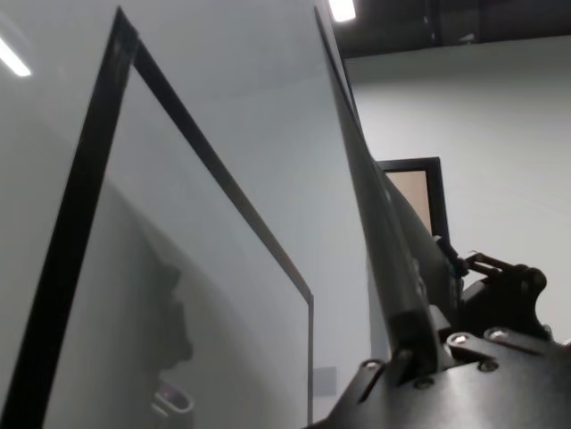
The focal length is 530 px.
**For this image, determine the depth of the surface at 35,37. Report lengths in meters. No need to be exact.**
Approximately 0.17 m.

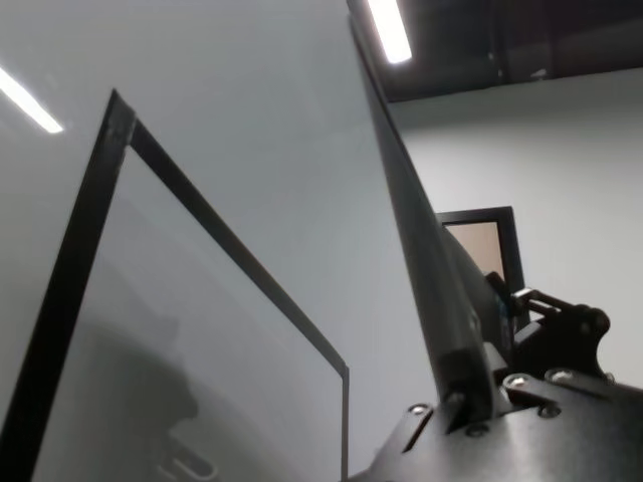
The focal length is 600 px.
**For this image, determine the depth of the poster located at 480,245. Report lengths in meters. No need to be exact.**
Approximately 1.93 m.

